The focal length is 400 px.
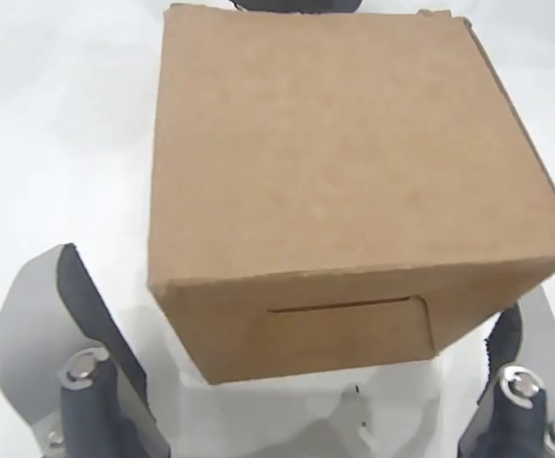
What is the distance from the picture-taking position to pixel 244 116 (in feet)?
0.267

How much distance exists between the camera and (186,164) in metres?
0.075

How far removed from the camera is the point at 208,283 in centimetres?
6.1

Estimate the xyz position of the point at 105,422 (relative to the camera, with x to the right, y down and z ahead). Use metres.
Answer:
(-0.032, 0.035, 0.072)

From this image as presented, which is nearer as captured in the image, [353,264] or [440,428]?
[353,264]

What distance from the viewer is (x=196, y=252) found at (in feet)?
0.210

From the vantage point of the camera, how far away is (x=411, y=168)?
74 millimetres

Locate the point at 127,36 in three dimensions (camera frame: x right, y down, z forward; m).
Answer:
(-0.083, -0.106, 0.232)

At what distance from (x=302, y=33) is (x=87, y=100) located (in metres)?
0.145

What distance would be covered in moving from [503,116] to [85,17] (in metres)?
0.246

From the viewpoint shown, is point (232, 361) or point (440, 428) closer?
point (232, 361)

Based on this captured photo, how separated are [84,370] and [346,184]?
63 millimetres

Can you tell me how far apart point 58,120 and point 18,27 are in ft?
0.287

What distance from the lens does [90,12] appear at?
24.5 centimetres

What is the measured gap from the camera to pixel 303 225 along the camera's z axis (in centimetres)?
6.6

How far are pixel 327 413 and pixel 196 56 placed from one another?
0.109 m

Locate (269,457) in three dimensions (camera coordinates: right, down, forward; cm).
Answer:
(-0.3, 7.1, 11.8)

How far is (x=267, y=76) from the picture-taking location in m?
0.089

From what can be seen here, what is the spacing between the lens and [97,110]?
20.1 cm

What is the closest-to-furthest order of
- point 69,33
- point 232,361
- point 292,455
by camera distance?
point 232,361 < point 292,455 < point 69,33

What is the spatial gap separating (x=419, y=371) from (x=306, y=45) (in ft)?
0.355

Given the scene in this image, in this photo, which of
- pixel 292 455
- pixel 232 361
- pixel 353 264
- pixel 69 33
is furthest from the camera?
pixel 69 33

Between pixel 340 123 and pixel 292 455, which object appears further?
pixel 292 455
